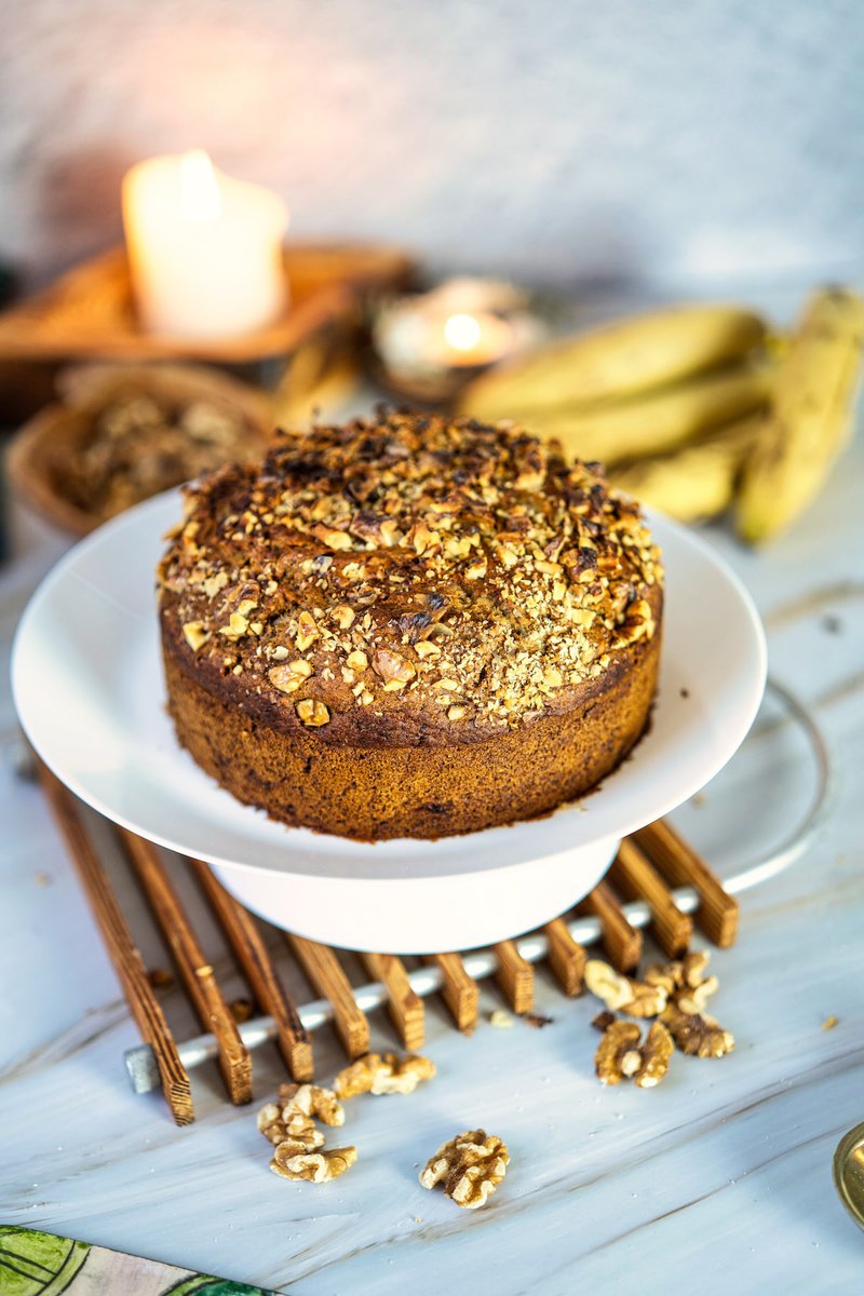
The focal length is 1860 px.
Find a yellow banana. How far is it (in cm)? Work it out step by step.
Pixel: (618, 359)
Endpoints: (460, 403), (760, 320)
Size in pixels = √((760 − 460)² + (403 − 320)²) = 311 px
True size ≈ 15.4 cm
Depth = focal length × true size ÷ size in pixels = 1860 × 15.4 ÷ 311 = 92.1 cm
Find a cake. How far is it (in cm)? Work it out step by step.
Pixel: (410, 629)
Endpoints: (162, 633), (660, 621)
Size in pixels = √((660 − 162)² + (633 − 621)²) = 498 px
True size ≈ 16.8 cm
Depth = focal length × true size ÷ size in pixels = 1860 × 16.8 ÷ 498 = 62.7 cm
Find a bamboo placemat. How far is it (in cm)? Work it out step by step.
Pixel: (391, 976)
Endpoints: (117, 971), (733, 929)
Size in pixels = √((733 − 117)² + (971 − 929)²) = 617 px
True size ≈ 21.9 cm
Depth = focal length × true size ÷ size in pixels = 1860 × 21.9 ÷ 617 = 66.0 cm
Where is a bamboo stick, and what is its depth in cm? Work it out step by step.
Pixel: (121, 950)
Endpoints: (40, 760), (190, 1121)
Size in pixels = √((190 − 40)² + (1121 − 760)²) = 391 px
True size ≈ 13.8 cm
Depth = focal length × true size ÷ size in pixels = 1860 × 13.8 ÷ 391 = 65.6 cm
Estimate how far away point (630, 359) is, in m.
0.915
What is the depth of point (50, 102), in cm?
96.7
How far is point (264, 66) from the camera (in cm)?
99.0
